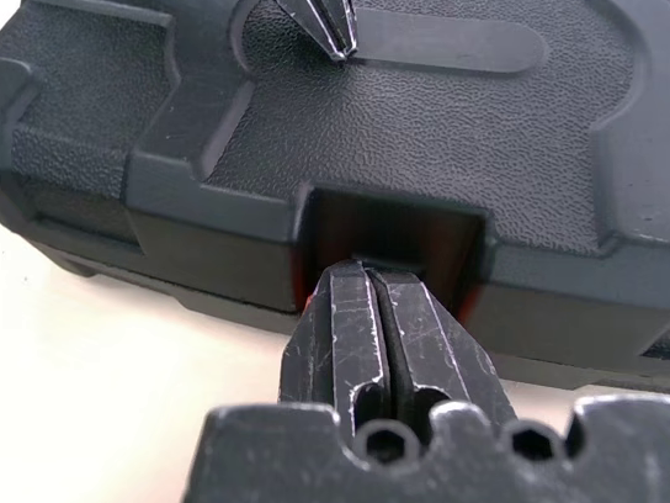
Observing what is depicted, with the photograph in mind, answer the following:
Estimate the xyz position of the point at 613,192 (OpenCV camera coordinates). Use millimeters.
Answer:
(56, -12, 99)

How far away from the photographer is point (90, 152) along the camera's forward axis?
108 mm

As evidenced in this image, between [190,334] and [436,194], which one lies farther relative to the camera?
[190,334]

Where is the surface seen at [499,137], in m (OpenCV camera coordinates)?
(0.036, -0.025, 0.109)

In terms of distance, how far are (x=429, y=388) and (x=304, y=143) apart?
65 mm

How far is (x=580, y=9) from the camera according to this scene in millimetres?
135

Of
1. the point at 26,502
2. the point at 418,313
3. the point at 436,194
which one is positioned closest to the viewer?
the point at 418,313

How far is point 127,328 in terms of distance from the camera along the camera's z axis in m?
0.151

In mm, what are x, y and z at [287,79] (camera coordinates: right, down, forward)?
(-12, -42, 121)

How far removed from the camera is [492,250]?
0.094 m

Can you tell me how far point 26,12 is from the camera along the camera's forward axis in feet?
0.441

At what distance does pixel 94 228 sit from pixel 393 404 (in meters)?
0.090

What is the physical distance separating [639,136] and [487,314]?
0.052 metres

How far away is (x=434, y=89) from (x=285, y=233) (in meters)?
0.053

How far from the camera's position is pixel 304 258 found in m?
0.107

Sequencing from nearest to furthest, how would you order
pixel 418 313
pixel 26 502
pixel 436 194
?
pixel 418 313, pixel 436 194, pixel 26 502

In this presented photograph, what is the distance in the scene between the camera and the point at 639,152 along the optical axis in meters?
0.105

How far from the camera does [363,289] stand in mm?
85

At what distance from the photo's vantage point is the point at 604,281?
9.2cm

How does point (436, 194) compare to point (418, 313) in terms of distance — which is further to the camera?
point (436, 194)

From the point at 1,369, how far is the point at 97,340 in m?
0.029

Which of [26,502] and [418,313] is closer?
[418,313]

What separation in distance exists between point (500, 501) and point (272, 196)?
7.2cm
